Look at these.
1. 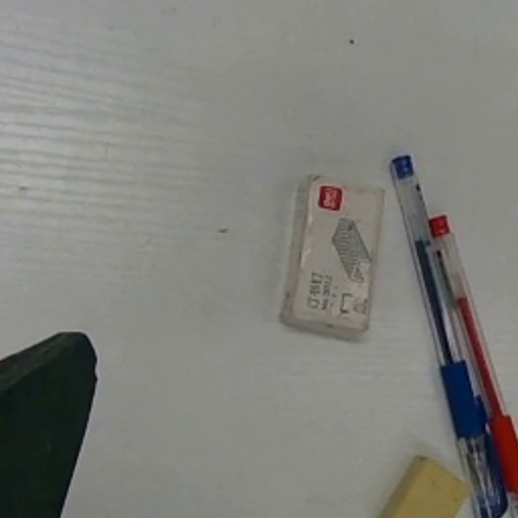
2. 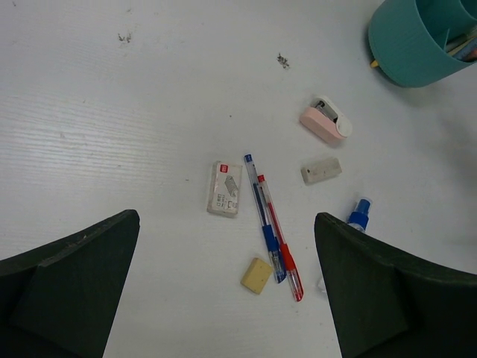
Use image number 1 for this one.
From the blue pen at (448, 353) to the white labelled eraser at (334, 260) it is 6.2 cm.
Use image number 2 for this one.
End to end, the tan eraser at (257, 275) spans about 3.3 cm.
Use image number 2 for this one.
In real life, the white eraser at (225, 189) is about 5.5 cm long.
